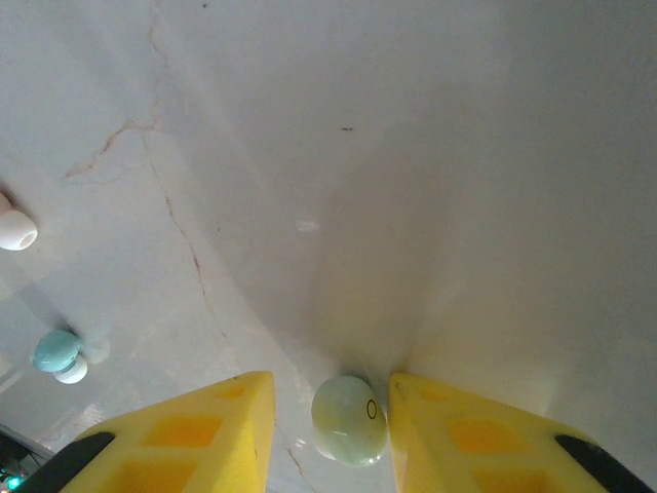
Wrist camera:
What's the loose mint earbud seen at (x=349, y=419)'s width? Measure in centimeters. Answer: Maybe 1.7 cm.
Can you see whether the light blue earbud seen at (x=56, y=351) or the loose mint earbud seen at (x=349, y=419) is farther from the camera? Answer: The light blue earbud is deeper.
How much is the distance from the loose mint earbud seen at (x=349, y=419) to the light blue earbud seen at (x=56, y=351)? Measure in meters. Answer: Best guess: 0.128 m.
